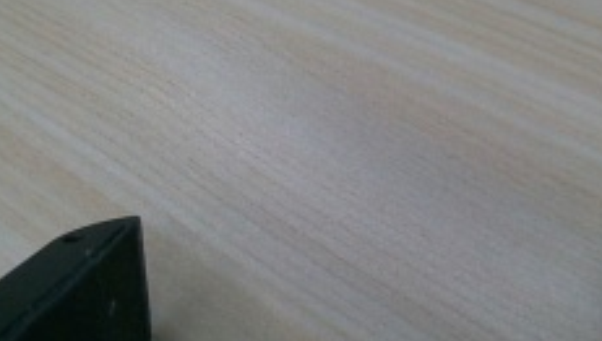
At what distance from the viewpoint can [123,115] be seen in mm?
125

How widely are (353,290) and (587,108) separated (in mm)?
64

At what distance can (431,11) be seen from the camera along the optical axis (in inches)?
5.21

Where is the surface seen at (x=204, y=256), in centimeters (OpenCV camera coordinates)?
(-1.8, 1.6, 10.8)

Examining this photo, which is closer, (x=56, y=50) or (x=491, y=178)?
(x=491, y=178)

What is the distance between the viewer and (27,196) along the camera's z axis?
0.117 m

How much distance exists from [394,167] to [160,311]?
0.052m

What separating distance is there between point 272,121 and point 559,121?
0.060 m

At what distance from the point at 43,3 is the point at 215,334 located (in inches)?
3.67

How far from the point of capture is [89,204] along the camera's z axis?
0.378ft

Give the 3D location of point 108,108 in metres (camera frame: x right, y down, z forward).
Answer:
(-0.041, -0.013, 0.126)

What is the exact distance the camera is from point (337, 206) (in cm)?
11.0

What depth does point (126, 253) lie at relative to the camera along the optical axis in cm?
7.7

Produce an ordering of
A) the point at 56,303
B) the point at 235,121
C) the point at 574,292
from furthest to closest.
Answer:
the point at 235,121
the point at 574,292
the point at 56,303

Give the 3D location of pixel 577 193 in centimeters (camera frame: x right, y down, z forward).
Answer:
(5.5, 0.5, 10.7)

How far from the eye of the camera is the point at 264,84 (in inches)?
4.96

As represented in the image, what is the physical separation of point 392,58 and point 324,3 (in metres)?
0.023

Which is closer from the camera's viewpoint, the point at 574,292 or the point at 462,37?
the point at 574,292

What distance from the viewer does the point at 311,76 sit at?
126 millimetres

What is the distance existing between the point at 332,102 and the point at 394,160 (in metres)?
0.019

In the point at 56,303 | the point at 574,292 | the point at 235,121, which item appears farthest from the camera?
the point at 235,121

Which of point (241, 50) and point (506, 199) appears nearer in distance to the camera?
point (506, 199)

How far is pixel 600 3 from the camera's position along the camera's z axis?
130 millimetres
